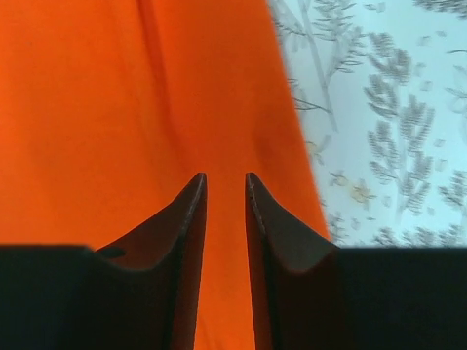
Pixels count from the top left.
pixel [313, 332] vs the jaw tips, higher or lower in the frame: lower
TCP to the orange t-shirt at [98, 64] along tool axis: 3.5 inches
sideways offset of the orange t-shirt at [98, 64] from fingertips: 2.9 inches to the left
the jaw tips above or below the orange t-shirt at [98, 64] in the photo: below
